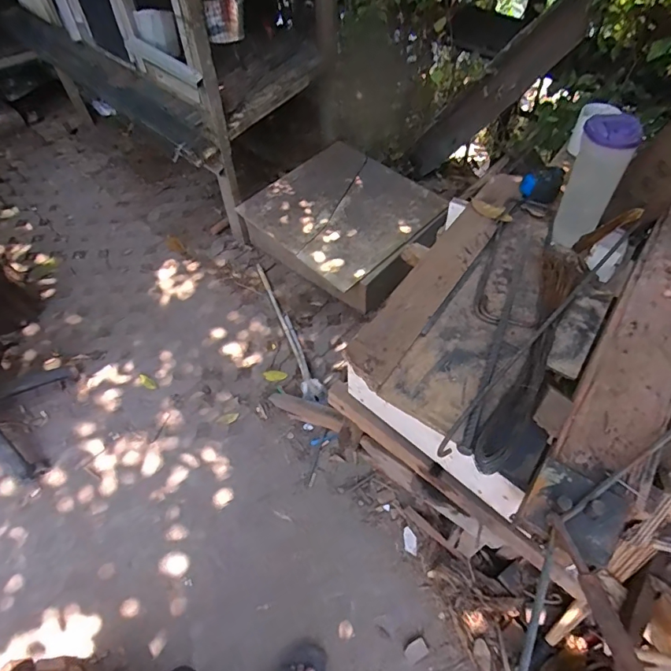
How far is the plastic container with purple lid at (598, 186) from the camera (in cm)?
79.0
